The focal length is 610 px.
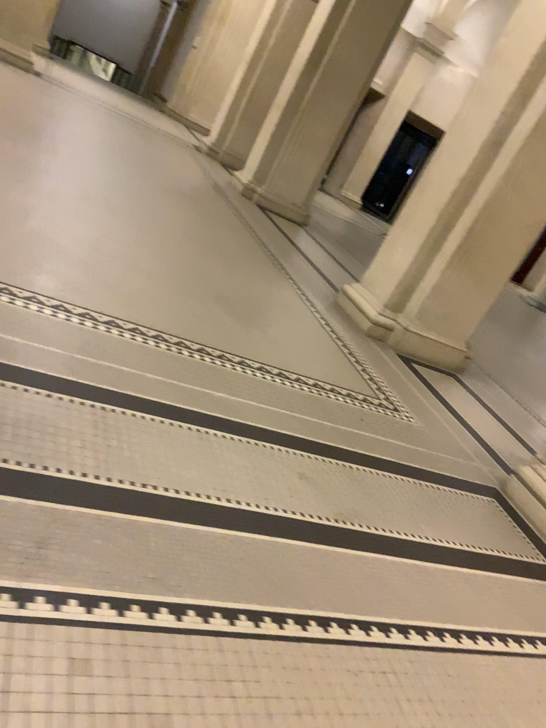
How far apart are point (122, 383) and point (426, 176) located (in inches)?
137

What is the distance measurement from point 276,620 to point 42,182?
389cm

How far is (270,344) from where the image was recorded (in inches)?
153

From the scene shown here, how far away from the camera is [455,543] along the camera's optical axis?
2.69m

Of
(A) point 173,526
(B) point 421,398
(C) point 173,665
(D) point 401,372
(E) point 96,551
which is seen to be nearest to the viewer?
(C) point 173,665

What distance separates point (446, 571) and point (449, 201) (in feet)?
10.8

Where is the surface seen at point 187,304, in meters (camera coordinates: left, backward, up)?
(0.53, -3.78, 0.32)

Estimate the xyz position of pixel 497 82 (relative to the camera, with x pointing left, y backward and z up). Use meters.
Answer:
(-1.70, -4.58, 2.07)

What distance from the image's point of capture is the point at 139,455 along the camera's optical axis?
2.19 metres

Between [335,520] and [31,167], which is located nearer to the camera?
[335,520]

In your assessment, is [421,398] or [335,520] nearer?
[335,520]

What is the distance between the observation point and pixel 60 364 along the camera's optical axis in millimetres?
2473

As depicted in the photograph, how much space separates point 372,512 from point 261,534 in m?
0.68

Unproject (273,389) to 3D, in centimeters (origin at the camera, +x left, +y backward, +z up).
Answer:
(0, -325, -18)

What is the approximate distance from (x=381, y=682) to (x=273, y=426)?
1317mm

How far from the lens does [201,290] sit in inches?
163

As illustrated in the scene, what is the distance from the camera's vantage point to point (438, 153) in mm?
4879

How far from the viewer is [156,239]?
4.70m

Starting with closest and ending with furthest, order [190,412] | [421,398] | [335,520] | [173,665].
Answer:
[173,665] → [335,520] → [190,412] → [421,398]

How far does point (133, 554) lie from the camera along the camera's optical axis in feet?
5.73

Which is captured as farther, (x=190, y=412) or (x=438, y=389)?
(x=438, y=389)

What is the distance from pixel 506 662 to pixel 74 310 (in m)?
2.36

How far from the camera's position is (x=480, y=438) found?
4.20 meters
